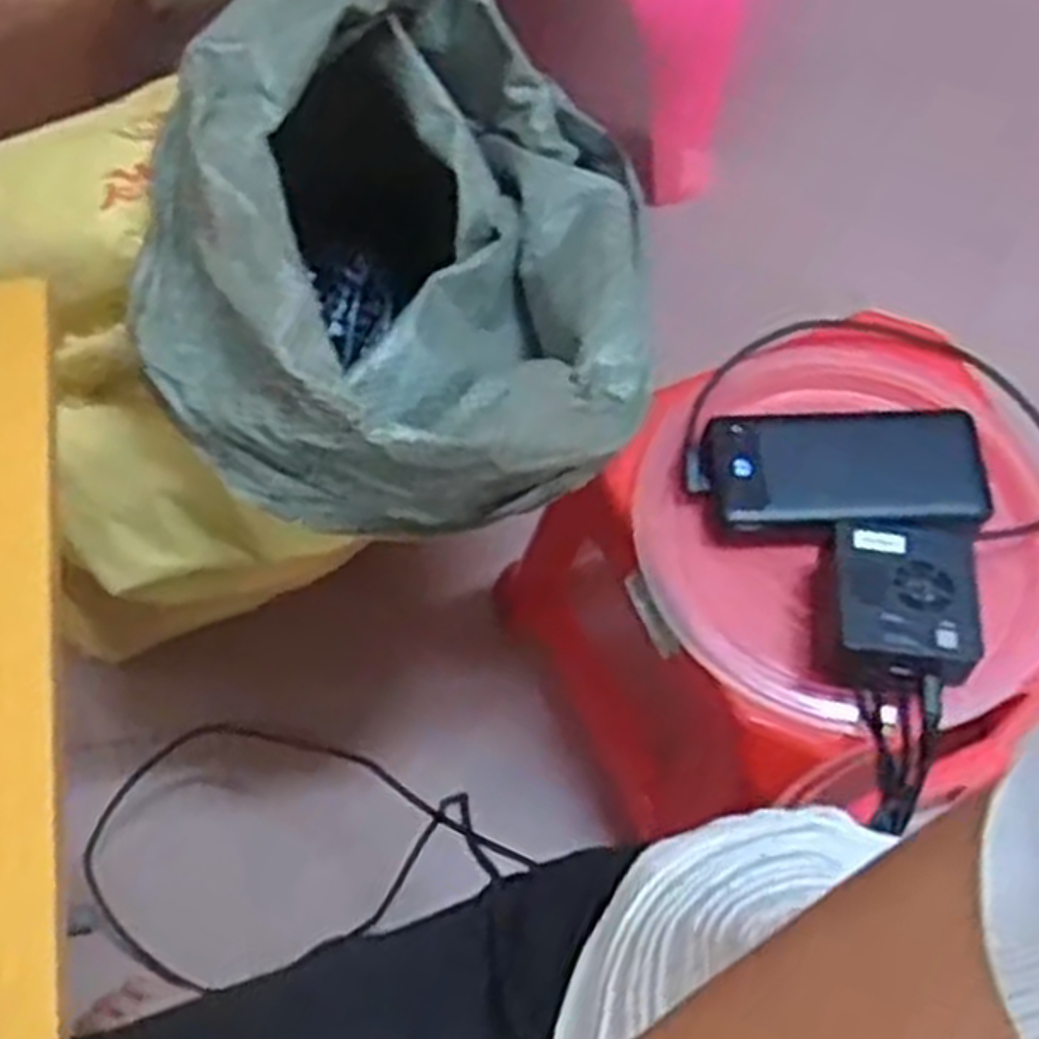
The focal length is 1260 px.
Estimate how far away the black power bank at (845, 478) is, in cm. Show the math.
Endpoints: (701, 471), (984, 465)
True size: about 16.4 cm
Size in the image = sqrt((984 - 701)^2 + (471 - 465)^2) = 283 px
Distance from the camera = focal length * true size / size in the image = 1260 * 16.4 / 283 = 73.0 cm
